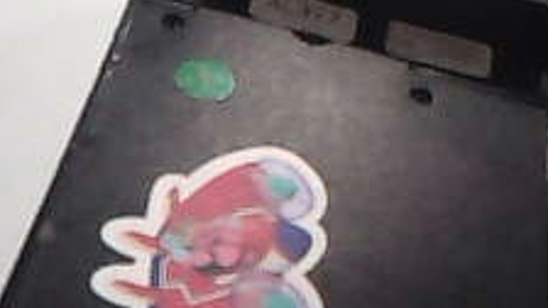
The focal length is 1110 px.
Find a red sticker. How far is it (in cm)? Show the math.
Position in the image: (218, 267)
Opposite edges: (97, 293), (321, 254)
Apparent span = √((321 - 97)² + (293 - 254)²) = 227 px
Real span ≈ 3.4 cm
Depth = focal length · real span / apparent span = 1110 · 3.4 / 227 = 16.6 cm
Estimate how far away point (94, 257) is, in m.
0.16
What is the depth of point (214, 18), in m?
0.20
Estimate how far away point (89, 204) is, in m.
0.16
